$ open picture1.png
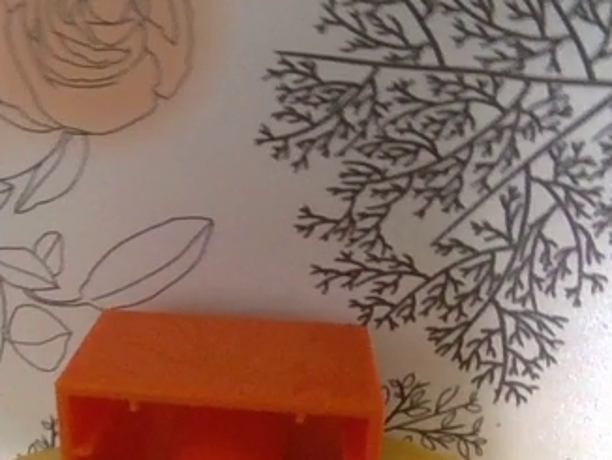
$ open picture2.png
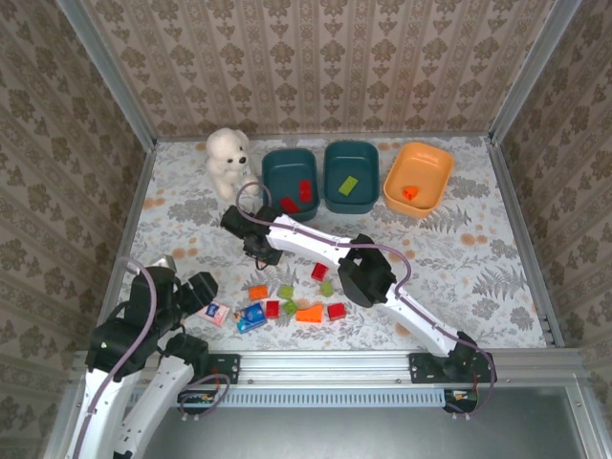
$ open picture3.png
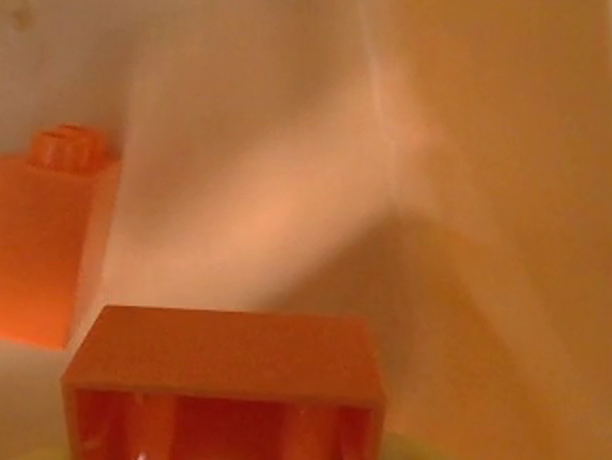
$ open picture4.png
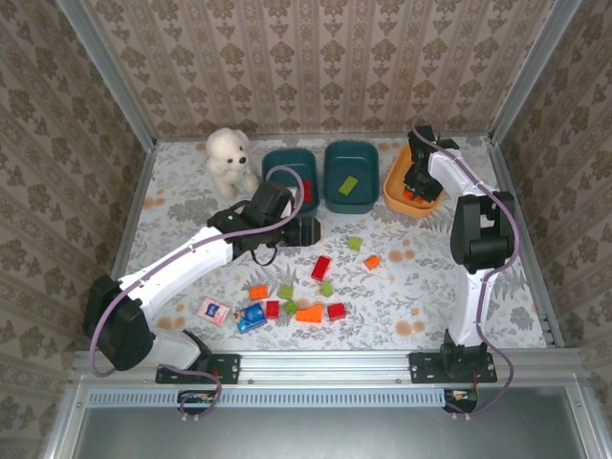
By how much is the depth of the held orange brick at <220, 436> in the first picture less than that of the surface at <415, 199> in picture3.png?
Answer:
66mm
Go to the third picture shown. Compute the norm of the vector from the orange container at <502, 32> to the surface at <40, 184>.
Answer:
approx. 73mm
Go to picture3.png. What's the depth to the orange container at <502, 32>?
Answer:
approx. 108mm
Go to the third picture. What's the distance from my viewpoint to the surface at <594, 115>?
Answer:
approx. 89mm
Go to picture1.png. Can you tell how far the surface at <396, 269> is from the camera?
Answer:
approx. 90mm
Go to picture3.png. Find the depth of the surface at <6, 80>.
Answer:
approx. 134mm
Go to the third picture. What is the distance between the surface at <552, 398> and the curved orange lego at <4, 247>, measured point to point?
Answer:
approx. 85mm
